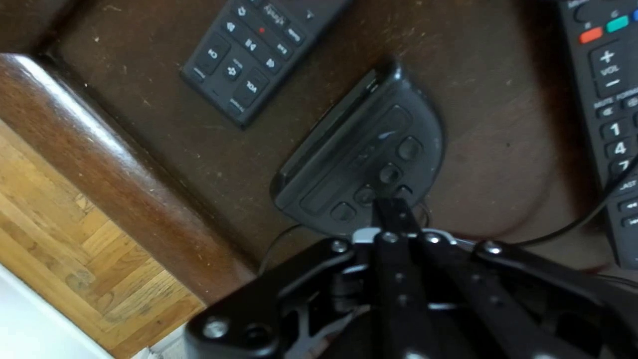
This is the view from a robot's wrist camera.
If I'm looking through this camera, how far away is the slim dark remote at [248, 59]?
The slim dark remote at [248, 59] sits about 18.4 centimetres away.
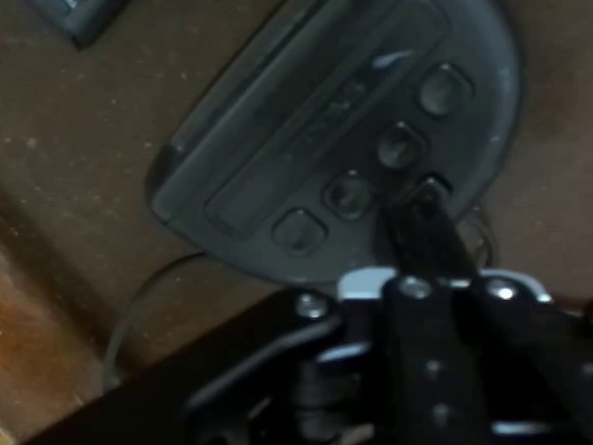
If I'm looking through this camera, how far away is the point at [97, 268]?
The point at [97, 268] sits about 23.1 centimetres away.
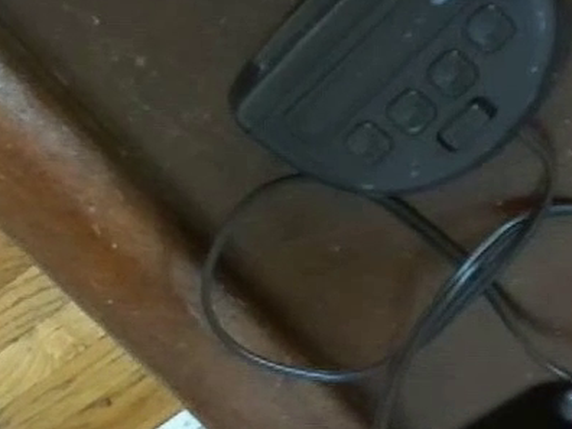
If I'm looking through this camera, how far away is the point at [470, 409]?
The point at [470, 409] sits about 36.7 centimetres away.
